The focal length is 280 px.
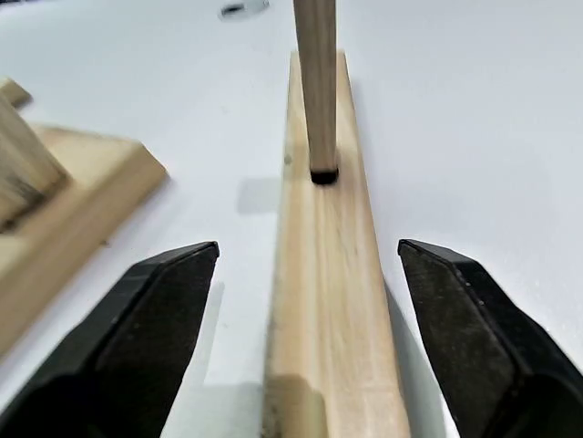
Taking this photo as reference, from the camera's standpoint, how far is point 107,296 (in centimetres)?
6.1

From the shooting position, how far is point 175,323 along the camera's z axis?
7.3 cm

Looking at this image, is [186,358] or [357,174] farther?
[357,174]

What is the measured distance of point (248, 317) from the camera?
0.375ft

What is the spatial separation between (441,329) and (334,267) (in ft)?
0.116

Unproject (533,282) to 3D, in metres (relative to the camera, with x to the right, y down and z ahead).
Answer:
(0.089, 0.019, 0.104)

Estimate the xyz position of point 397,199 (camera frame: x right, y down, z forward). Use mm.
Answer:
(48, -16, 131)

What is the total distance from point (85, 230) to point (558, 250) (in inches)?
8.13

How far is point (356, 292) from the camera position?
0.090 meters

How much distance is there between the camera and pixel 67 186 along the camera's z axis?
13.1cm

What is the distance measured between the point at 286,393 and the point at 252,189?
0.333 ft

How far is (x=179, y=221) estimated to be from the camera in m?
0.147

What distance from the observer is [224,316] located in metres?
0.116

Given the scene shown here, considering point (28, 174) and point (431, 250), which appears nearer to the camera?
point (431, 250)

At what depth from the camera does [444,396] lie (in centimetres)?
7.3

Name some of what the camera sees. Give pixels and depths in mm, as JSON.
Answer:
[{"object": "loose leg", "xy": [324, 309], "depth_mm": 88}, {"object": "short crossbar", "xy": [314, 83], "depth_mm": 83}]

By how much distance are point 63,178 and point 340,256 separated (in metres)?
0.136
